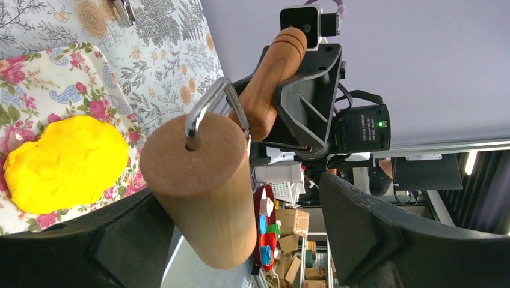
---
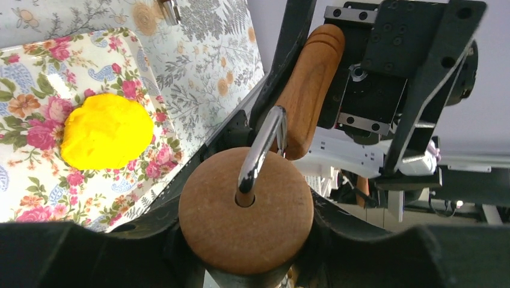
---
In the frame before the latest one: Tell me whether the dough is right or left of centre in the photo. left
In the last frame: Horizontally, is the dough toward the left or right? left
